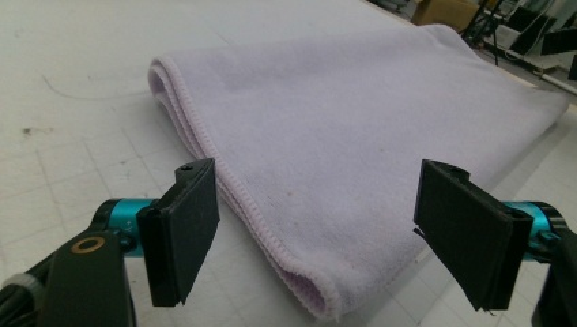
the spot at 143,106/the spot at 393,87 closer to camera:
The spot at 143,106
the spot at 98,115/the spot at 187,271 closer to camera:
The spot at 187,271
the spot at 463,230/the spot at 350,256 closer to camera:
The spot at 463,230
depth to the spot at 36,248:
113mm
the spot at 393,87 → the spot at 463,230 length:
201mm
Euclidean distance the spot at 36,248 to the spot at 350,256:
125mm
